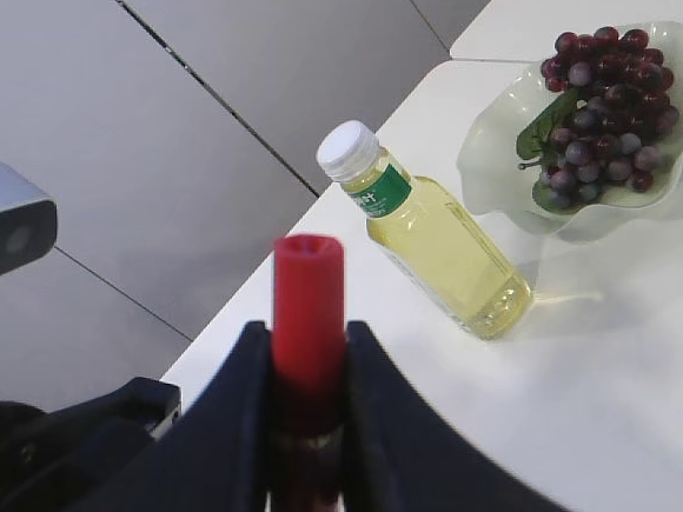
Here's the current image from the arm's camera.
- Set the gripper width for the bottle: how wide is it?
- about 6.2 centimetres
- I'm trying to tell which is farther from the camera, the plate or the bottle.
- the plate
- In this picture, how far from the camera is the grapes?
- about 46.7 centimetres
